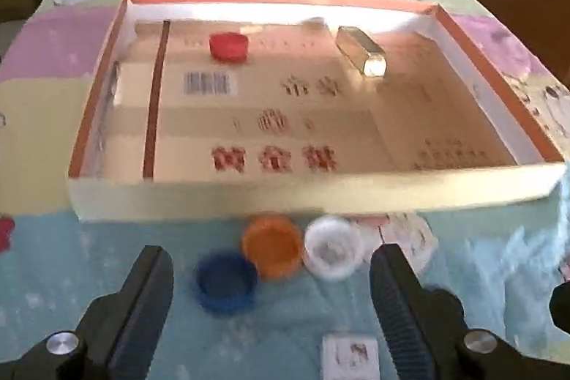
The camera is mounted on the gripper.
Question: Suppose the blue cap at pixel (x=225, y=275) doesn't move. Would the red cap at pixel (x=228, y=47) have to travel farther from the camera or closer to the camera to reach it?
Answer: Closer.

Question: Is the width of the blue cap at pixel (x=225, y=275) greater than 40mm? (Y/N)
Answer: N.

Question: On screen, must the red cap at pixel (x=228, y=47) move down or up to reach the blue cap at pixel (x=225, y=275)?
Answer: Down.

